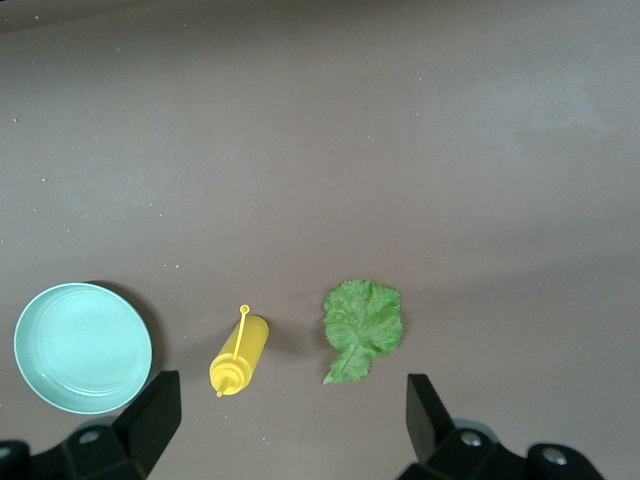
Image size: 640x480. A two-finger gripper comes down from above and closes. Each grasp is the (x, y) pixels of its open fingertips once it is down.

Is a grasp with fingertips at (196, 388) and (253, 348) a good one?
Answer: Yes

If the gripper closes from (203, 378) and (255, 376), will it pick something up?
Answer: Yes

